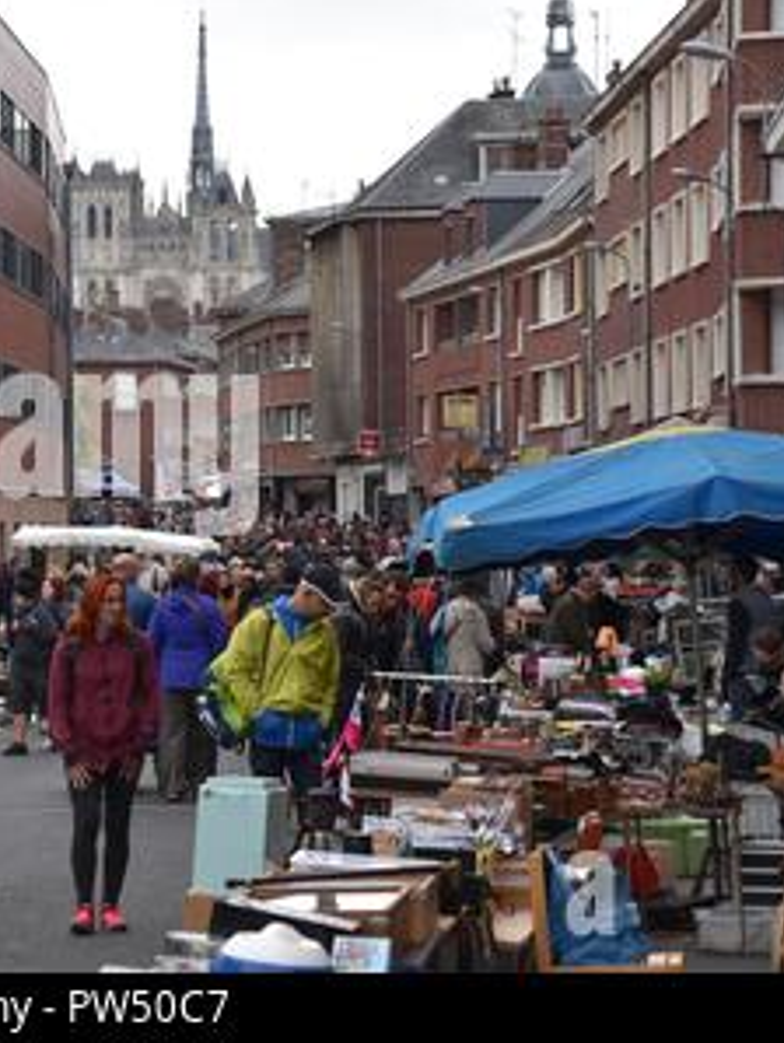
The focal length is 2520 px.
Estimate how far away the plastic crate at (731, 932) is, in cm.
1133.6
